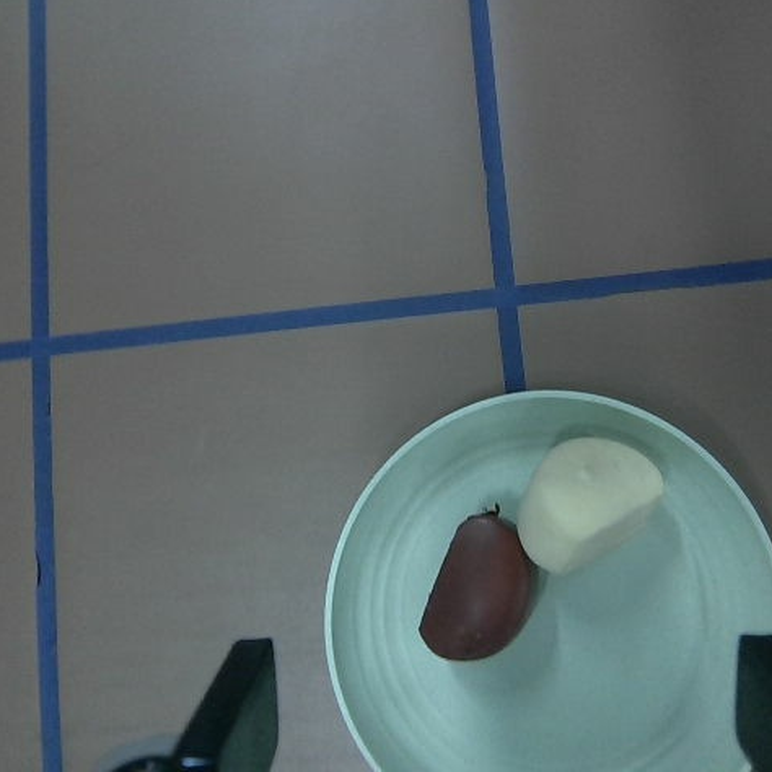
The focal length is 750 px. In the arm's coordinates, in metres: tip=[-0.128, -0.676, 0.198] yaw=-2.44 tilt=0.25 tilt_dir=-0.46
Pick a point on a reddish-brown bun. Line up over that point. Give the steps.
Reddish-brown bun: at (476, 585)
Going straight down, the gripper lands at: (511, 566)
Gap right in the picture ~ -0.015 m
Gap up in the picture ~ -0.008 m
Picture right, in the arm's axes = (cos(yaw), sin(yaw)) = (cos(-2.44), sin(-2.44)) = (-0.764, -0.645)
Picture up, in the arm's axes = (-sin(yaw), cos(yaw)) = (0.645, -0.764)
Move = gap right * picture right + gap up * picture up = -0.015 * (-0.764, -0.645) + (-0.008) * (0.645, -0.764) = (0.006, 0.016) m
New position = tip + move = (-0.128, -0.676) + (0.006, 0.016) = (-0.122, -0.660) m
Length of the move = sqrt(0.006**2 + 0.016**2) = 0.017 m
Lined up before moving (within 0.02 m)? 0.017 < 0.02, so yes
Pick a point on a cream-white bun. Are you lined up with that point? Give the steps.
Cream-white bun: at (592, 505)
Going straight down, the gripper lands at: (511, 566)
Gap right in the picture ~ 0.033 m
Gap up in the picture ~ 0.025 m
Picture right, in the arm's axes = (cos(yaw), sin(yaw)) = (cos(-2.44), sin(-2.44)) = (-0.764, -0.645)
Picture up, in the arm's axes = (-sin(yaw), cos(yaw)) = (0.645, -0.764)
Move = gap right * picture right + gap up * picture up = 0.033 * (-0.764, -0.645) + 0.025 * (0.645, -0.764) = (-0.009, -0.040) m
New position = tip + move = (-0.128, -0.676) + (-0.009, -0.040) = (-0.137, -0.716) m
Length of the move = sqrt((-0.009)**2 + (-0.040)**2) = 0.041 m
Lined up (within 0.02 m)? 0.041 >= 0.02, so no
